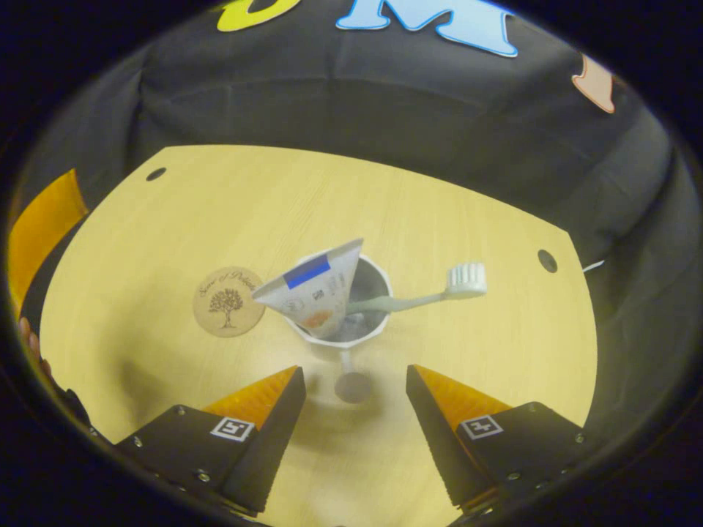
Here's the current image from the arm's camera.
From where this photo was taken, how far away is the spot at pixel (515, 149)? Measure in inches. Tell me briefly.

Maybe 13.7 inches.

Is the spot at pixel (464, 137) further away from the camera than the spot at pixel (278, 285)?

Yes.

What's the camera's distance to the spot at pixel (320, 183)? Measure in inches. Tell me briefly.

About 13.9 inches from the camera.

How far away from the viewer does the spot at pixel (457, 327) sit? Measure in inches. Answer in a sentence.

The camera is 9.4 inches from the spot at pixel (457, 327).

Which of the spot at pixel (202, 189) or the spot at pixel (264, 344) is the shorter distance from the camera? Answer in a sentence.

The spot at pixel (264, 344) is nearer the lens.

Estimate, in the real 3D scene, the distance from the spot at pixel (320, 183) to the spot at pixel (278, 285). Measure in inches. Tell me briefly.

About 12.4 inches, straight-line.

